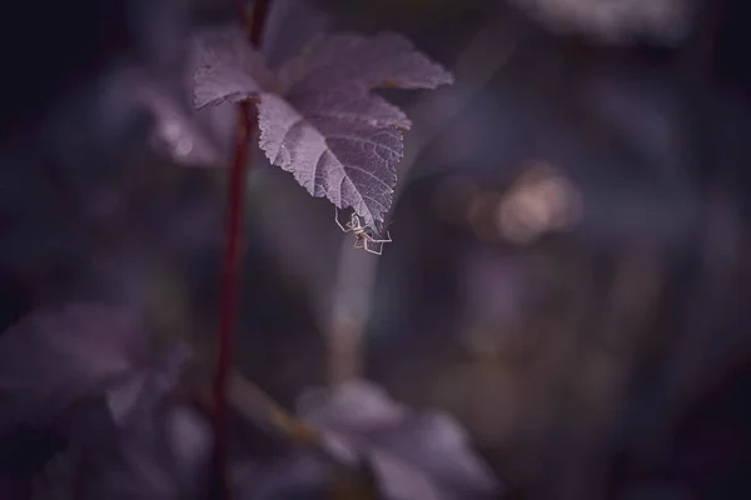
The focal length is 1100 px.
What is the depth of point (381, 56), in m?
0.272
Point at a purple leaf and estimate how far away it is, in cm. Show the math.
Location: (346, 119)
Edges: (316, 194), (381, 34)
Apparent size = sqrt((381 - 316)^2 + (194 - 34)^2) = 173 px
True size: about 4.0 cm
Depth = focal length * true size / apparent size = 1100 * 4.0 / 173 = 25.4 cm
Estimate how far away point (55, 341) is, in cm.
29.3
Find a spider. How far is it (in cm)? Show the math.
Location: (362, 234)
Edges: (334, 213), (382, 249)
Apparent size = sqrt((382 - 334)^2 + (249 - 213)^2) = 60 px
True size: about 1.5 cm
Depth = focal length * true size / apparent size = 1100 * 1.5 / 60 = 27.5 cm
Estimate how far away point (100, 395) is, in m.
0.282
